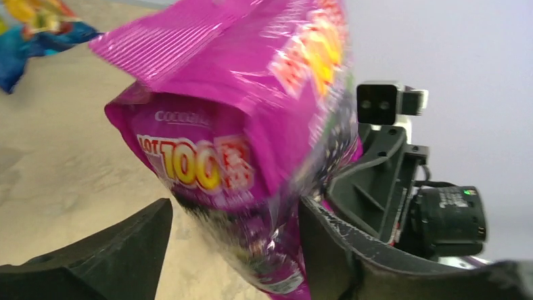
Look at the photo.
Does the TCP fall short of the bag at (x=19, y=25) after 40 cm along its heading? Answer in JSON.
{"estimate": false}

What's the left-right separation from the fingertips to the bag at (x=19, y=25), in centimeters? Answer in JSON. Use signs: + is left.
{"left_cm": 26.8}

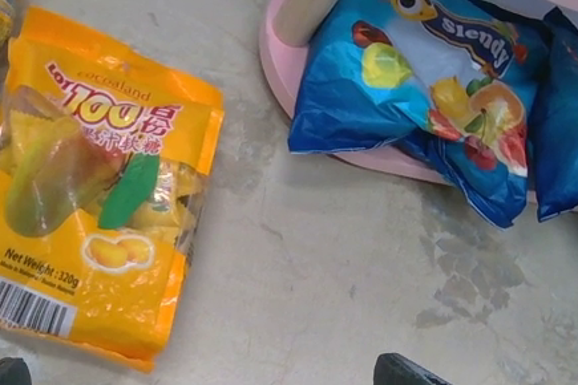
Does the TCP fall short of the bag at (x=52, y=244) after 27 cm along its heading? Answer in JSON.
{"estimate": false}

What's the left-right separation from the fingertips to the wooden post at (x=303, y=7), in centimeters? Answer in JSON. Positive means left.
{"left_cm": -5.5}

